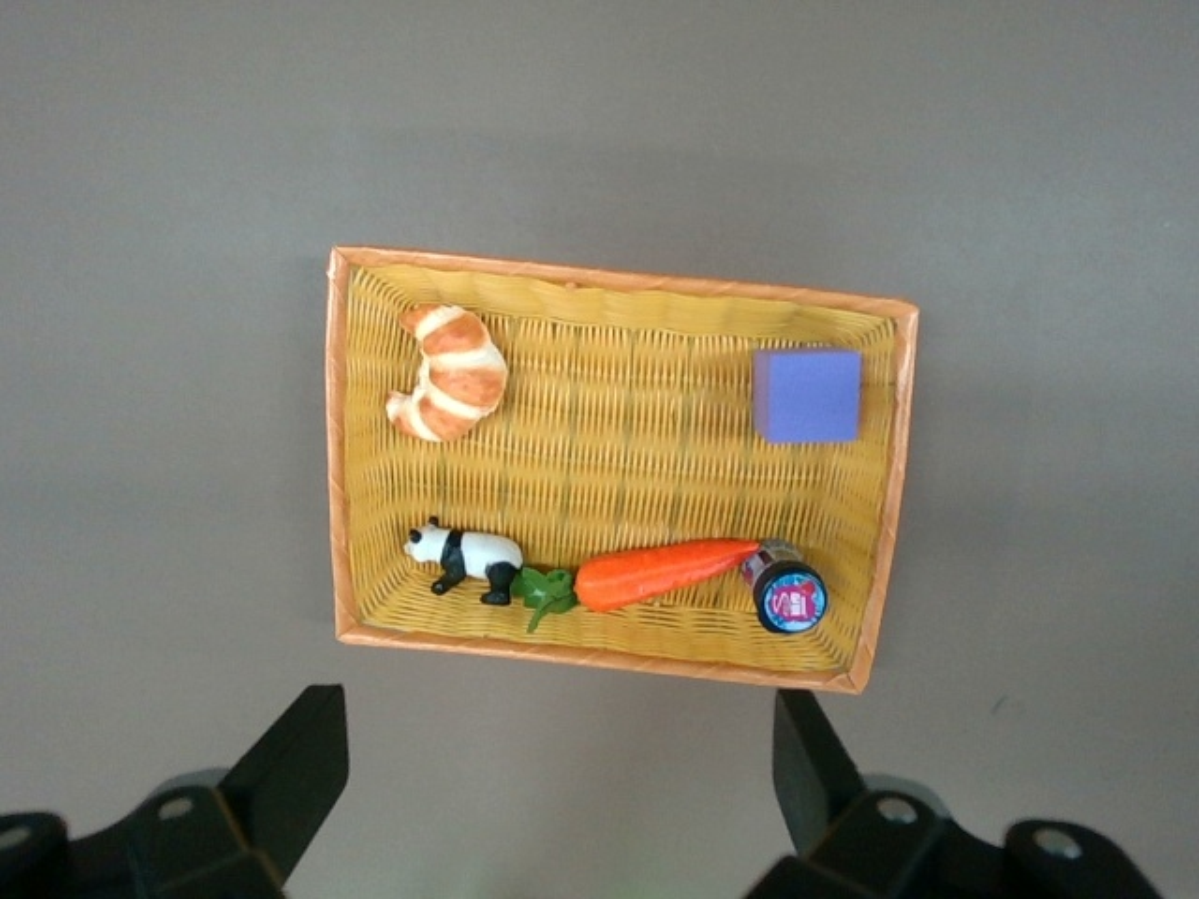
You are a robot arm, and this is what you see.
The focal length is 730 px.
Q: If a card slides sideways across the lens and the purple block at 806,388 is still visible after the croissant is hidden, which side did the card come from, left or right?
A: Left.
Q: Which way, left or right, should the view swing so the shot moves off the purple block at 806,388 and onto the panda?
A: Left.
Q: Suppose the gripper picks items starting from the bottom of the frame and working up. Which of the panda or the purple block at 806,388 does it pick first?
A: The panda.
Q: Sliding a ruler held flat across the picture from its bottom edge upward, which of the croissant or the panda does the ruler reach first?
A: The panda.
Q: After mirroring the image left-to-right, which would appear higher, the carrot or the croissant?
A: The croissant.
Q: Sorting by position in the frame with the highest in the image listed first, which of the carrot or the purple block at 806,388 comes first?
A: The purple block.
